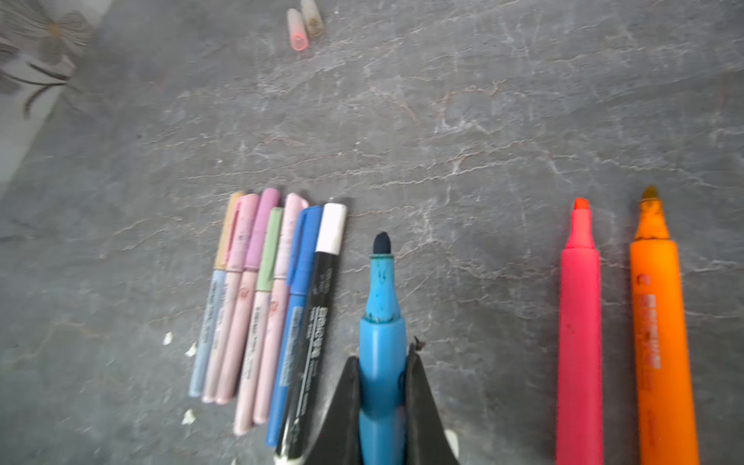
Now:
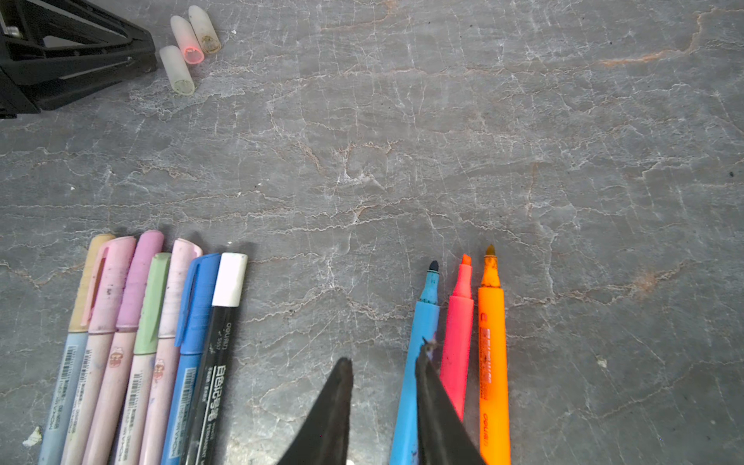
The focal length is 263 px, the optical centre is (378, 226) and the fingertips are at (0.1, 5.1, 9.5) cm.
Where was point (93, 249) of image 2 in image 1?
[231, 203]
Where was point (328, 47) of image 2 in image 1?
[423, 2]
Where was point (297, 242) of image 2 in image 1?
[393, 196]
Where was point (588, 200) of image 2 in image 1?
out of view
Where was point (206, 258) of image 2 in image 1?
[312, 209]
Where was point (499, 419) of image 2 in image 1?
[676, 418]
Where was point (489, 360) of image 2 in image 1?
[654, 336]
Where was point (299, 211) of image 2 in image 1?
[395, 165]
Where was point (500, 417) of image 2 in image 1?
[681, 418]
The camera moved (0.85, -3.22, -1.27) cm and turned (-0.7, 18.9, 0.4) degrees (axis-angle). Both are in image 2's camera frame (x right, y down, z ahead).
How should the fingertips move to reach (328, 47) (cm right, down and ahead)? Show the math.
Match in image 1: (423, 2)
Lens distortion: small
With the camera's turn undone = (423, 2) rotated by (0.7, -18.9, -0.4) degrees = (334, -3)
Shift in y = -3 - 47 = -50 px
Pixels from centre = -3 - 226 = -229 px
Depth = (focal length · move down - pixels from centre · move ahead) / shift = (263 · (-3.22) - (-229) · (-1.27)) / (-50) = (-846.86 - 290.83) / (-50) = -1137.69 / (-50) = 22.8 cm
Right of the camera ≈ -4.4 cm
Down from the camera ≈ -14.4 cm
From the fingertips = (right, down, depth) - fingertips = (-4.4, -14.4, 22.8) - (0.1, 5.1, 9.5) = (-4.5, -19.5, 13.3) cm
Between the fingers? no
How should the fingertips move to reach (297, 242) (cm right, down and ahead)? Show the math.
Match in image 1: (393, 196)
Lens distortion: small
With the camera's turn undone = (393, 196) rotated by (0.7, -18.9, -0.4) degrees = (304, 192)
Shift in y = 192 - 242 = -50 px
Pixels from centre = 192 - 226 = -34 px
Depth = (focal length · move down - pixels from centre · move ahead) / shift = (263 · (-3.22) - (-34) · (-1.27)) / (-50) = (-846.86 - 43.18) / (-50) = -890.04 / (-50) = 17.8 cm
Right of the camera = (x - centre x) · depth / focal length = (297 - 378) · 17.8 / 263 = -5.5 cm
Down from the camera = (y - centre y) · depth / focal length = (242 - 226) · 17.8 / 263 = 1.1 cm
From the fingertips = (right, down, depth) - fingertips = (-5.5, 1.1, 17.8) - (0.1, 5.1, 9.5) = (-5.6, -4.0, 8.3) cm
Between the fingers? no
